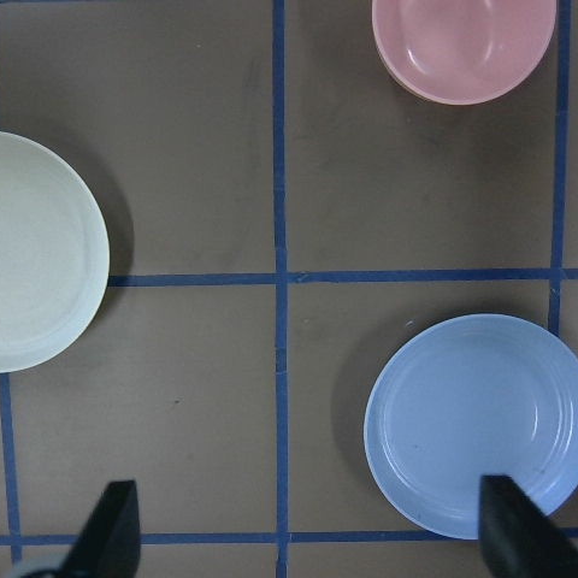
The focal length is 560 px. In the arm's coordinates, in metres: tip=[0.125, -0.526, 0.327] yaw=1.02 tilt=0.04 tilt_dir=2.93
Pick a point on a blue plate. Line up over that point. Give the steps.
Blue plate: at (484, 394)
Where the gripper would land: (284, 335)
Offset right in the image ~ 0.178 m
Offset up in the image ~ -0.056 m
Image right, in the arm's axes = (cos(yaw), sin(yaw)) = (cos(1.02), sin(1.02)) = (0.523, 0.852)
Image up, in the arm's axes = (-sin(yaw), cos(yaw)) = (-0.852, 0.523)
Move = offset right * image right + offset up * image up = 0.178 * (0.523, 0.852) + (-0.056) * (-0.852, 0.523) = (0.141, 0.122) m
Target = tip + move = (0.125, -0.526) + (0.141, 0.122) = (0.266, -0.404) m
Length of the move = sqrt(0.141**2 + 0.122**2) = 0.186 m
Lined up already (within 0.02 m)? 0.186 >= 0.02, so no
